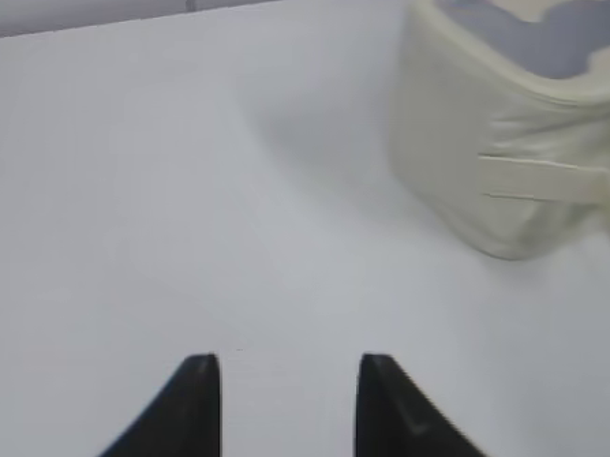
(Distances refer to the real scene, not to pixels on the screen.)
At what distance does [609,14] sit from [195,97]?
334 millimetres

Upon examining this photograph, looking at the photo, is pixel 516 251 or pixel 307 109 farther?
pixel 307 109

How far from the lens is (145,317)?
42.8 cm

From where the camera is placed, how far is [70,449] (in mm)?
367

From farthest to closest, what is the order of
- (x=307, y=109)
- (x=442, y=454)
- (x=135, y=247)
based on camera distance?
(x=307, y=109)
(x=135, y=247)
(x=442, y=454)

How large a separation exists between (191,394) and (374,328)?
339 mm

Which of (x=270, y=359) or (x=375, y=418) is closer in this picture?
(x=375, y=418)

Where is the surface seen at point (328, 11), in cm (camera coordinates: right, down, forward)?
(2.4, -22.7, 70.2)

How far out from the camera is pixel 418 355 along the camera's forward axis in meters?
0.417

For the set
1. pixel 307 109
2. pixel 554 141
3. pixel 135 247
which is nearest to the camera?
pixel 554 141

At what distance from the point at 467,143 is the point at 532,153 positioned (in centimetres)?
4.6

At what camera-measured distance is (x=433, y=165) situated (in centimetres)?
46.8

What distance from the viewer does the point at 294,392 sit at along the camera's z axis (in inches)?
15.58

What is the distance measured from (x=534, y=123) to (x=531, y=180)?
4.2 cm

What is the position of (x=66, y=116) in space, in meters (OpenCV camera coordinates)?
(-0.205, -0.096, 0.568)

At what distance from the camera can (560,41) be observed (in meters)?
0.382

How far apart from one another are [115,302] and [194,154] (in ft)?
0.503

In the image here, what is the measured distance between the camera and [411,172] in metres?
0.506

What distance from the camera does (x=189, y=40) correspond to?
65.5 cm

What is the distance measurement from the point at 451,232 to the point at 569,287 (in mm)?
85

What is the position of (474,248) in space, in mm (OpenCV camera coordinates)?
(118, 14, 476)

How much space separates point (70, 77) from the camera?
0.607m

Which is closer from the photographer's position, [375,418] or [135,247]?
[375,418]
